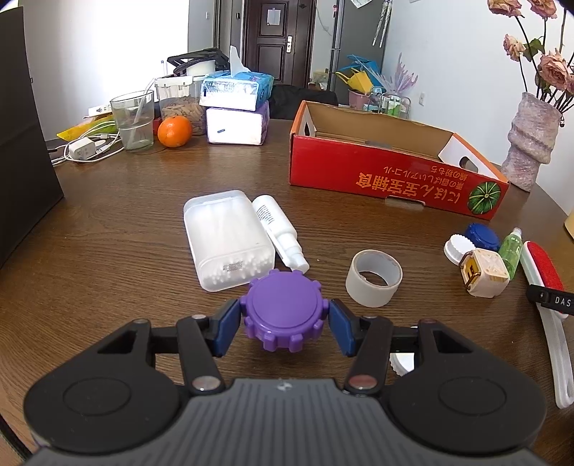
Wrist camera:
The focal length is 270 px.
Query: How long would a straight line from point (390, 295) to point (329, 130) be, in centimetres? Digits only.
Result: 38.9
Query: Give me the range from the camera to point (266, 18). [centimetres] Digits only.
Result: 321.7
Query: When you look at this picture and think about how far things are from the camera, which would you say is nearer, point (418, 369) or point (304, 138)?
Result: point (418, 369)
